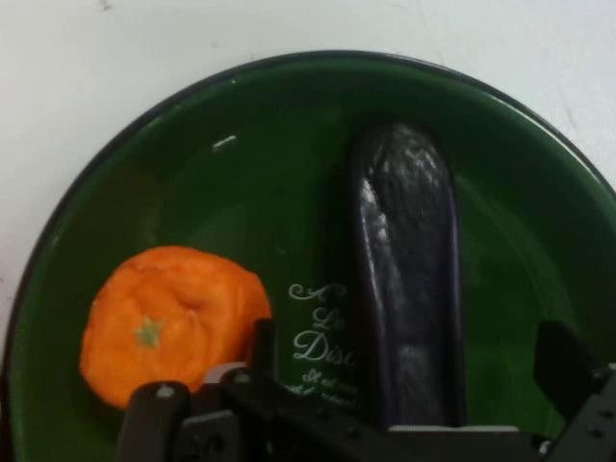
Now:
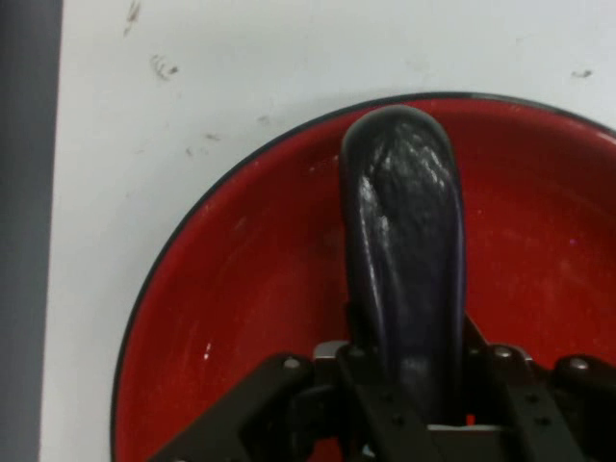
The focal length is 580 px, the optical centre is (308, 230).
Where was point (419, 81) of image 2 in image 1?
out of view
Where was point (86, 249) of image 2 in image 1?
out of view
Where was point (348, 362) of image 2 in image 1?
on the gripper
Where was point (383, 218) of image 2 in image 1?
moved
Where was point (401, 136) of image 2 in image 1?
moved
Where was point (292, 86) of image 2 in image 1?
out of view
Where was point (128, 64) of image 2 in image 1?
out of view
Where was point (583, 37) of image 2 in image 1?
out of view
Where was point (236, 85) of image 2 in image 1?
out of view
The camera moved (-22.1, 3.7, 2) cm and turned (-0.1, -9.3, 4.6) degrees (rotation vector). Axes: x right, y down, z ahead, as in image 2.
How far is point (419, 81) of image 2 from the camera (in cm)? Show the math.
In image 1: out of view, so can't triangulate
Depth by eye ~ 26.3 cm
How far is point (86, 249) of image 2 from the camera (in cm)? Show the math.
In image 1: out of view, so can't triangulate
Depth by eye ~ 28.4 cm
